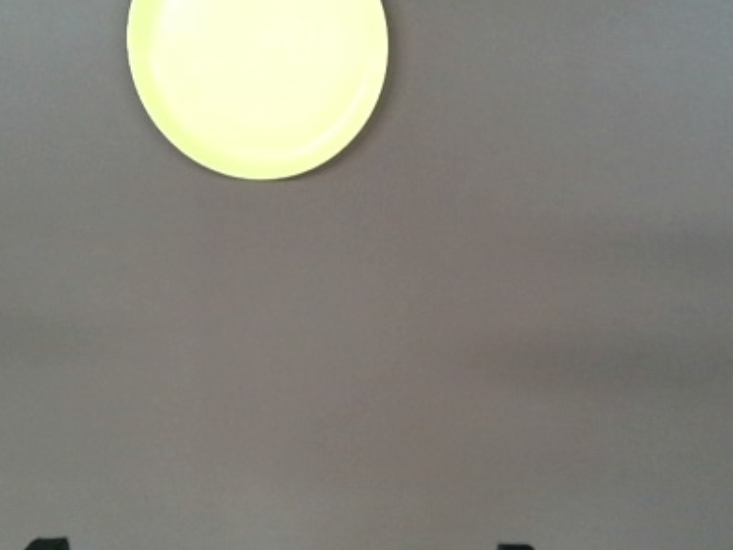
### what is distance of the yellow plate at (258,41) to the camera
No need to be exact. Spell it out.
fifty-two centimetres

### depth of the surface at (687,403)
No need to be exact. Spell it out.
sixty centimetres

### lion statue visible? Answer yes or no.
no

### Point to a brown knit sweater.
no brown knit sweater in view

